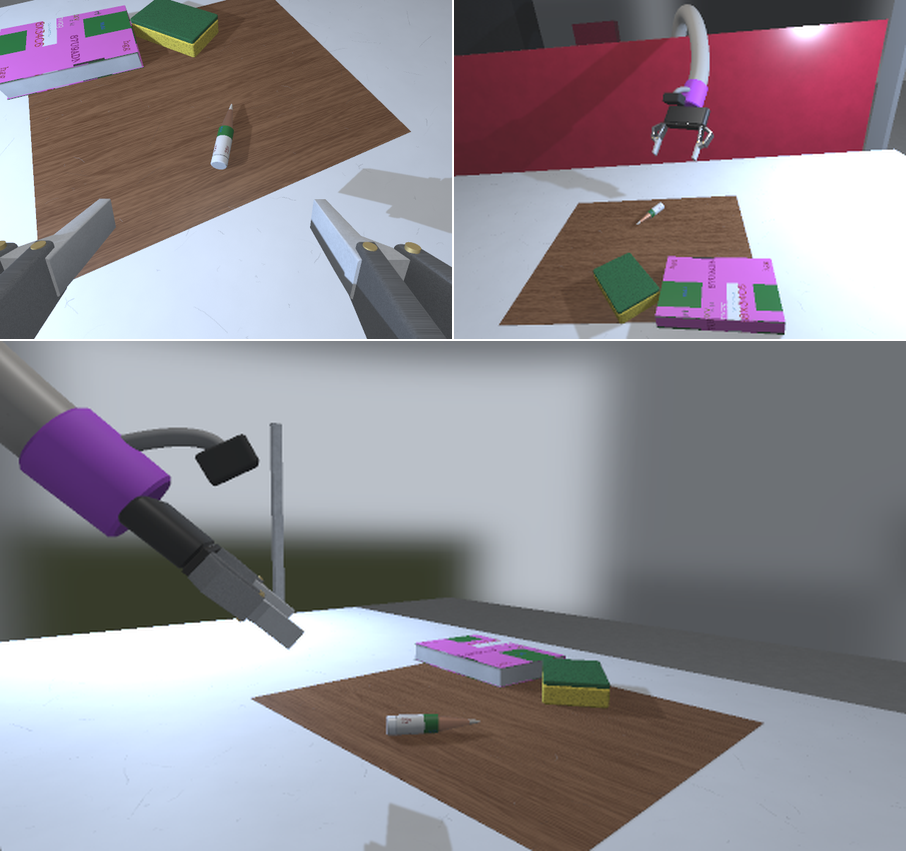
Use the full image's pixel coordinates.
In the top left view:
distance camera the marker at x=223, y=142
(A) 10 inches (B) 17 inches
A
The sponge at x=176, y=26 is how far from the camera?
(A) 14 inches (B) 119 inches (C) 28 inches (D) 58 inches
A
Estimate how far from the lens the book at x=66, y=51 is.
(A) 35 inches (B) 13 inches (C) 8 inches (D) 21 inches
B
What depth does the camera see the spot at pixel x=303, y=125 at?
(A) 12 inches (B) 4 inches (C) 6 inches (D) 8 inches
A
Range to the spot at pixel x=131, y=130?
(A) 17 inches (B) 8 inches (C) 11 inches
C
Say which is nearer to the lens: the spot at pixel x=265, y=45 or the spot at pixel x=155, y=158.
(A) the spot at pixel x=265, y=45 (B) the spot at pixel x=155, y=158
B
